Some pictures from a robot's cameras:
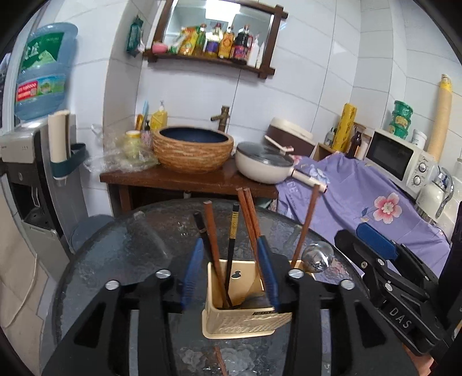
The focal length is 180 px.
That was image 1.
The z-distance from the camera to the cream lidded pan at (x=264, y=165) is 0.721 m.
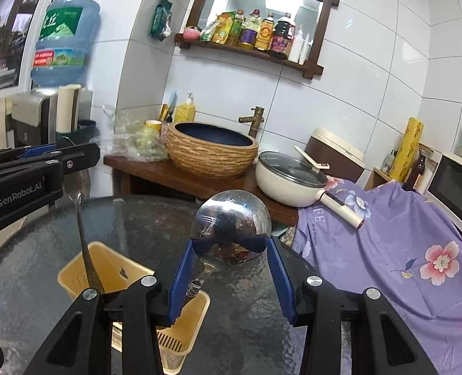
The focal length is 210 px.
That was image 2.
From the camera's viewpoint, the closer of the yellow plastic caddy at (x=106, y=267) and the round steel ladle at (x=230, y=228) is the round steel ladle.
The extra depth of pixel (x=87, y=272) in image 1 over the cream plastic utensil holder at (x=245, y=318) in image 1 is 0.090 m.
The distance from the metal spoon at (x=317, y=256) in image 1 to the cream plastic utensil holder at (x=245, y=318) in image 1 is 0.129 m.
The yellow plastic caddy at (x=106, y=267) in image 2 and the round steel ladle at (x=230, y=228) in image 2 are 0.178 m apart.
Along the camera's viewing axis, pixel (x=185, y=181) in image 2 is 0.706 m out.
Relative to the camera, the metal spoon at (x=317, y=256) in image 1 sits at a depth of 0.218 m.
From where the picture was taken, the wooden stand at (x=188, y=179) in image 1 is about 0.700 m away.
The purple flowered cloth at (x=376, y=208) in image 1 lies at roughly 0.655 m from the camera.
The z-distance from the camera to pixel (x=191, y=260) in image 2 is 0.105 m.
